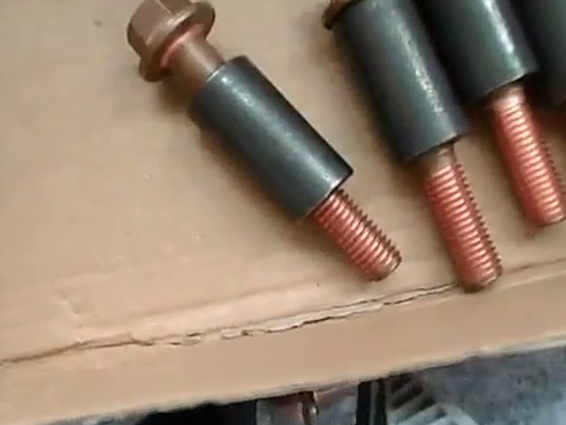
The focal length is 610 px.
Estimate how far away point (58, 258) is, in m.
0.127
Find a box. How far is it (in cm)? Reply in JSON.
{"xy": [117, 276], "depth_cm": 12.8}
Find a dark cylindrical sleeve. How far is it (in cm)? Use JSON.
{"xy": [239, 105], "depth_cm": 11.4}
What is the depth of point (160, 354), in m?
0.122
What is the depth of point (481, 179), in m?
0.127
